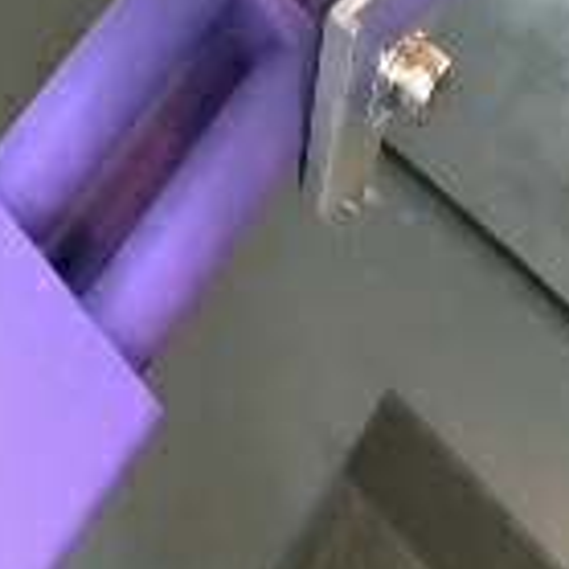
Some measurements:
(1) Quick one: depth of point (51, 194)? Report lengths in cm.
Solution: Approximately 11.7 cm
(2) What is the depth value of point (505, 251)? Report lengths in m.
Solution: Approximately 0.404 m
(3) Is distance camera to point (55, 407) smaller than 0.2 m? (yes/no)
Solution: Yes
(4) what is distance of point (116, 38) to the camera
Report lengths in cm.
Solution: Approximately 12.0 cm
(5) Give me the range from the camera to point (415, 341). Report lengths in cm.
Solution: Approximately 37.3 cm
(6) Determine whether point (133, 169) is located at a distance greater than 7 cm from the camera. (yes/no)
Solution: Yes
